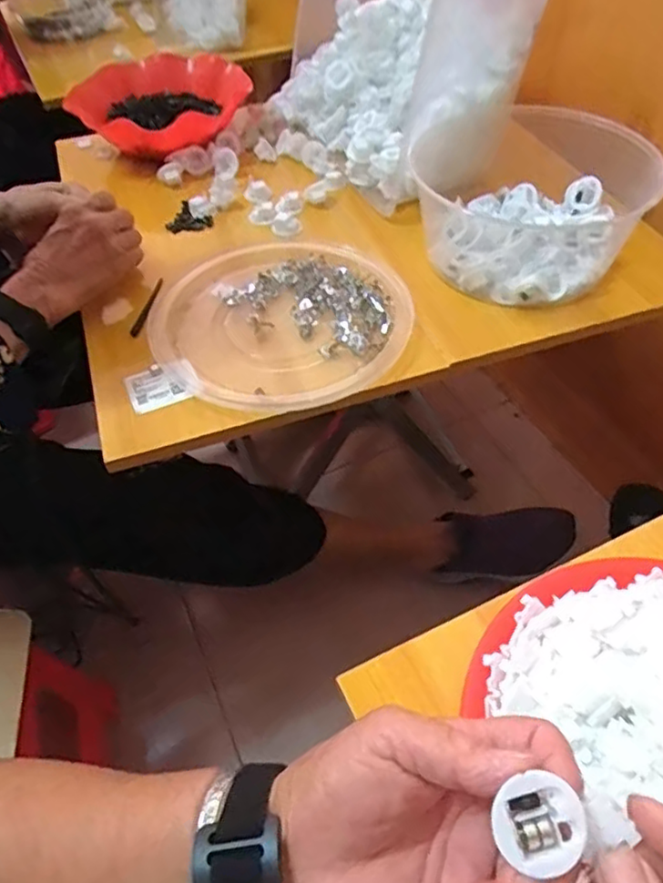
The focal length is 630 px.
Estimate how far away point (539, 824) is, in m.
0.222
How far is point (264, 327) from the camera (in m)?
0.579
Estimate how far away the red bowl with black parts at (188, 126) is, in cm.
84.9
